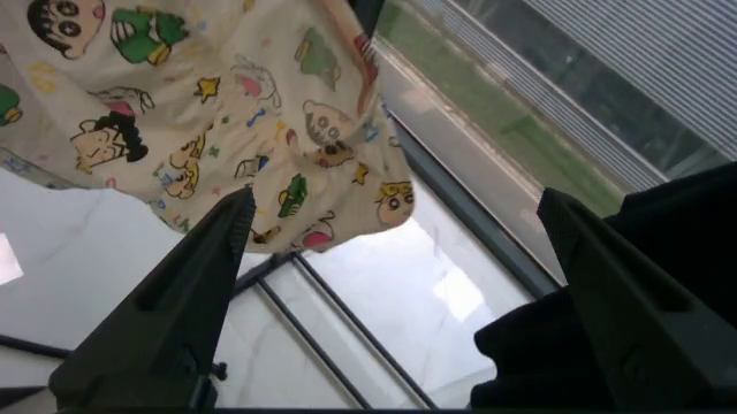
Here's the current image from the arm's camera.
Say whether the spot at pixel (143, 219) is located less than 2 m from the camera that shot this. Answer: yes
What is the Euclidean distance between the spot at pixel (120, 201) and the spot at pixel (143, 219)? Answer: Just about 0.1 m.
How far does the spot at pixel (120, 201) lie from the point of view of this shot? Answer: It's roughly 1.2 m from the lens.
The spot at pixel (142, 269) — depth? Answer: Roughly 1.1 m.
